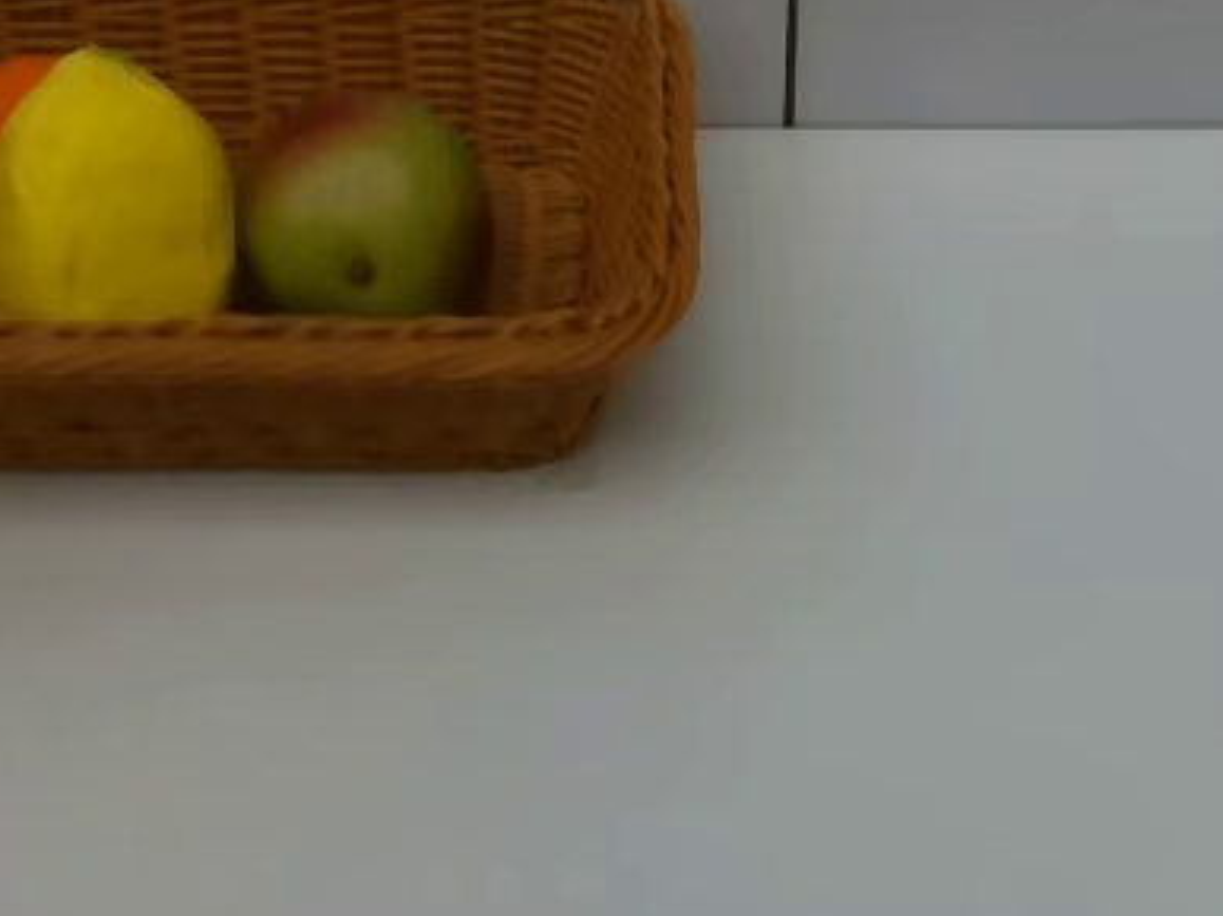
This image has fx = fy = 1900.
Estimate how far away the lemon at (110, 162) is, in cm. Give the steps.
Actual size ≈ 7.3 cm
Edges: (110, 55), (110, 318)
Size in the image = 318 − 55 = 263 px
Depth = focal length × actual size / size in the image = 1900 × 7.3 / 263 = 52.7 cm
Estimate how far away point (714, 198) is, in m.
0.65
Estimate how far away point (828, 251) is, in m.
0.63
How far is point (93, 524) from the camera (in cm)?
53.2
